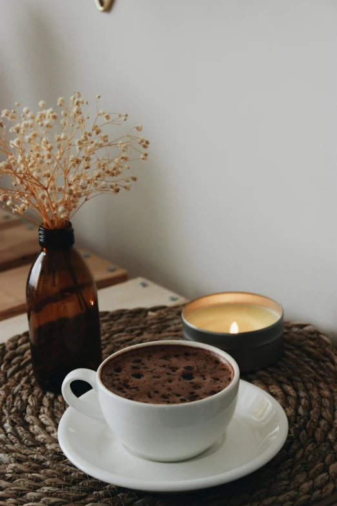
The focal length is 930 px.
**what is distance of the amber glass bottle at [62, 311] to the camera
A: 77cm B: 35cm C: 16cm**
A

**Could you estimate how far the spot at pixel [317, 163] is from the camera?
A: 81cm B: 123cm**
A

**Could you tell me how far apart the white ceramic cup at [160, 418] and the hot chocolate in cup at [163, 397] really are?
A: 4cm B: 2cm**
B

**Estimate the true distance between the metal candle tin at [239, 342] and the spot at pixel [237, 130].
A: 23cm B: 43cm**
A

